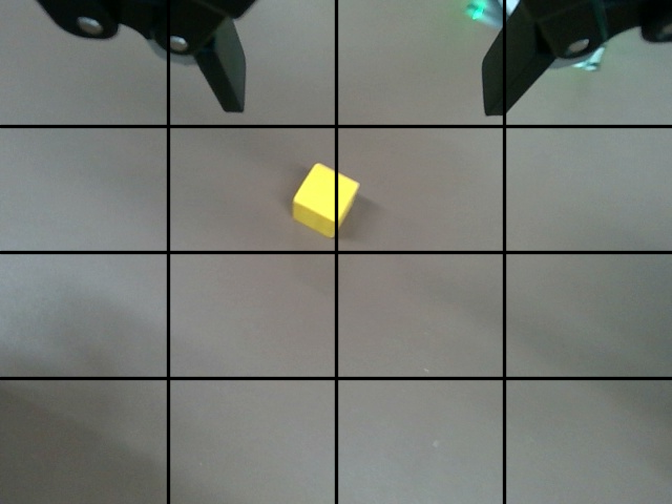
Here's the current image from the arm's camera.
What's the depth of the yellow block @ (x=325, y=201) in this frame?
approx. 0.403 m
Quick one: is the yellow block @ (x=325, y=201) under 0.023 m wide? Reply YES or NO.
NO
